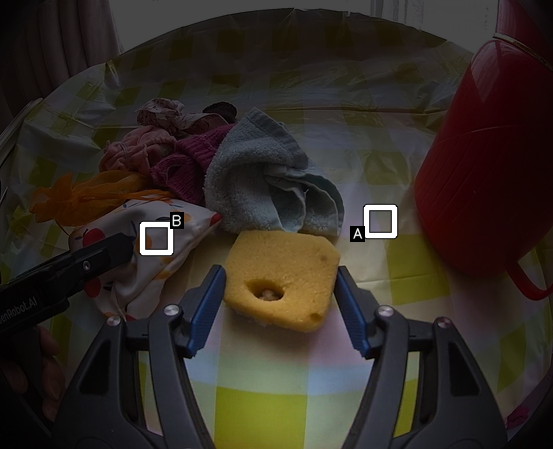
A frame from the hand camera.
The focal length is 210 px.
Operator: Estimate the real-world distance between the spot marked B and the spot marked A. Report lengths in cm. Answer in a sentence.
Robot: They're about 16.5 centimetres apart.
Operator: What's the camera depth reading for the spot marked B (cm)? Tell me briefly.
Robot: Somewhere near 11.6 centimetres.
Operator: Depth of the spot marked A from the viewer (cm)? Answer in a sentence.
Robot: That's 15.9 centimetres.
